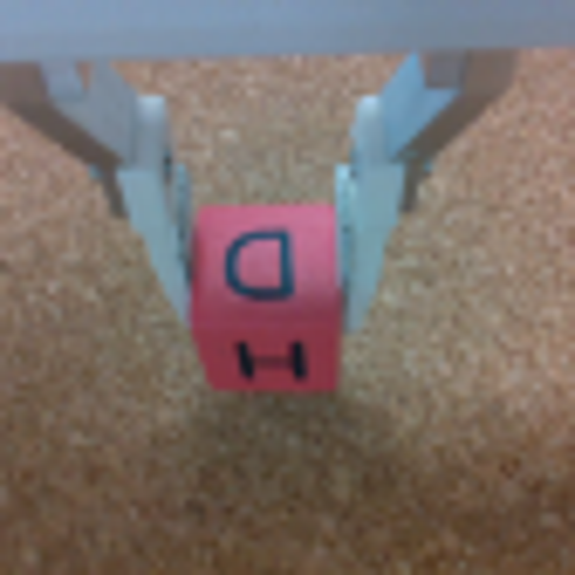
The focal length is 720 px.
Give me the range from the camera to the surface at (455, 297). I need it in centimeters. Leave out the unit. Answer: 23.7
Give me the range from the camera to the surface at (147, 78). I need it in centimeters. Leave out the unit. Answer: 31.1
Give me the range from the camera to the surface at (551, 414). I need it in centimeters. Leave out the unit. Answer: 21.3
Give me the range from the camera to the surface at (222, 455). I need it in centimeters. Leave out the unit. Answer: 21.3
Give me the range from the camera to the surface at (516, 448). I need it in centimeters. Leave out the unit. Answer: 20.8
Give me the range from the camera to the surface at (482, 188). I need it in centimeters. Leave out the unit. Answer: 26.3
